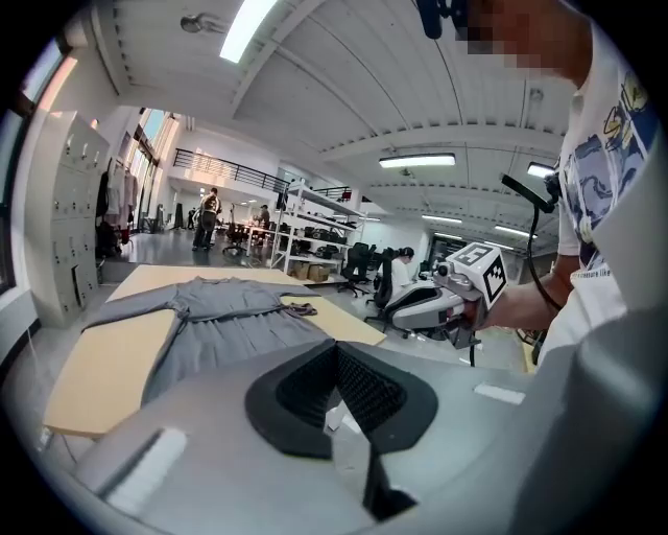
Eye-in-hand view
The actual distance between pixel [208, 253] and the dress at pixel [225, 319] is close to three hundred seventy-two centimetres.
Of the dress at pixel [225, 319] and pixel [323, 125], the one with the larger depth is pixel [323, 125].
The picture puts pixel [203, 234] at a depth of three hundred seventeen centimetres.
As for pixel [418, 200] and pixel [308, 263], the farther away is pixel [418, 200].
